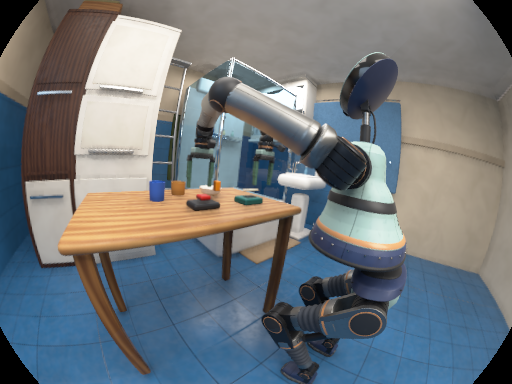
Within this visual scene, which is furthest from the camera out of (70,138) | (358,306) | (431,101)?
(431,101)

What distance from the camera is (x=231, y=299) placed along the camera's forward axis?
1.11 m

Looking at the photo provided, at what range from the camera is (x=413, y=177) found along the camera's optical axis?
1807 millimetres

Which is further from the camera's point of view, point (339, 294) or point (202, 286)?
point (202, 286)

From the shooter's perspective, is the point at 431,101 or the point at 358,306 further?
the point at 431,101

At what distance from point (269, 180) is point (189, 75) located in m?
3.09

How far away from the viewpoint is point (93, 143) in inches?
35.28

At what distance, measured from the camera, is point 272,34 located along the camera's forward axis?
1.56 metres

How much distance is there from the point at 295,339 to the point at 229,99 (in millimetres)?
825

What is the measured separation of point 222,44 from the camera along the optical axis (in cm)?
184.1

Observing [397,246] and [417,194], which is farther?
[417,194]

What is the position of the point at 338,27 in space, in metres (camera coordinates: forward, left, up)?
(1.170, -0.926, 1.846)

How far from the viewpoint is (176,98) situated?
8.424 feet

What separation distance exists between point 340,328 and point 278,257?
21.95 inches

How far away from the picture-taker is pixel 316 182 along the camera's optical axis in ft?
7.33

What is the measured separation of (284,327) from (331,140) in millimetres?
645

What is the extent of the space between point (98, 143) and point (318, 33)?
253.6 centimetres

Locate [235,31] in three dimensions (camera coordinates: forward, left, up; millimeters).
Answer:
(1542, 261, 2042)

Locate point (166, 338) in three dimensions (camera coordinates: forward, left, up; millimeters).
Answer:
(646, 507, -830)

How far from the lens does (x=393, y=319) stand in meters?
0.78

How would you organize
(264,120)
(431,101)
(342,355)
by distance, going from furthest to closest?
(431,101), (342,355), (264,120)

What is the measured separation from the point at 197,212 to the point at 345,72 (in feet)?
9.88

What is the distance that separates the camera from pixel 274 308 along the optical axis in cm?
59.8
